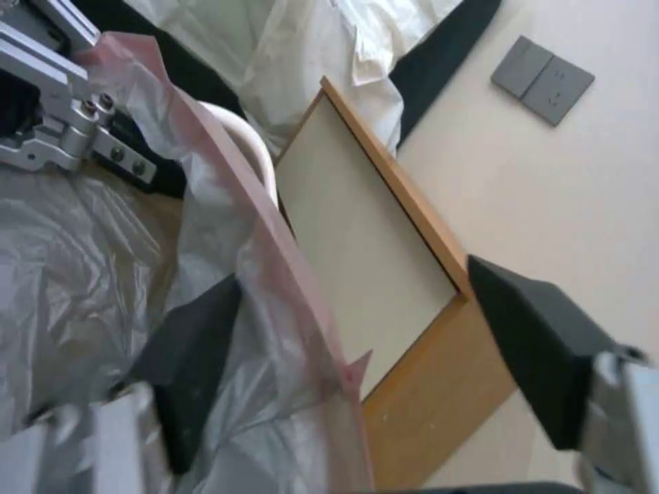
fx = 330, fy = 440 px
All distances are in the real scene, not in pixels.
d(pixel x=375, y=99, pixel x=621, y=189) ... 460 mm
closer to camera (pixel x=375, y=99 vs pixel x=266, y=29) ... Pixel x=266, y=29
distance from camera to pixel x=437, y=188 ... 756 mm
